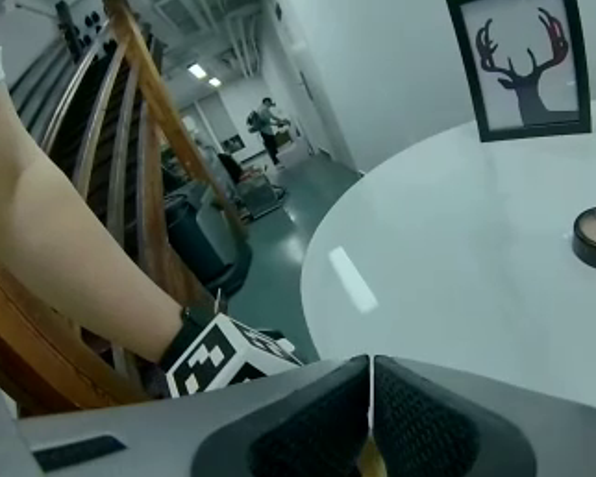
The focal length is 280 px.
Question: The spot at pixel (x=261, y=104) is it farther from camera than the spot at pixel (x=289, y=237)? Return a boolean.
Answer: True

Question: Which is farther away in this picture, the spot at pixel (x=219, y=224) or the spot at pixel (x=141, y=152)?
Answer: The spot at pixel (x=219, y=224) is deeper.

Question: What is the depth value of the spot at pixel (x=321, y=191) in m?
Answer: 2.71 m.

Question: How far does the spot at pixel (x=321, y=191) sit from the spot at pixel (x=219, y=224) in m?
Answer: It comes to 1.14 m.

Question: How far is the spot at pixel (x=319, y=183) from where the picture was taken in m?
Answer: Depth: 2.90 m.

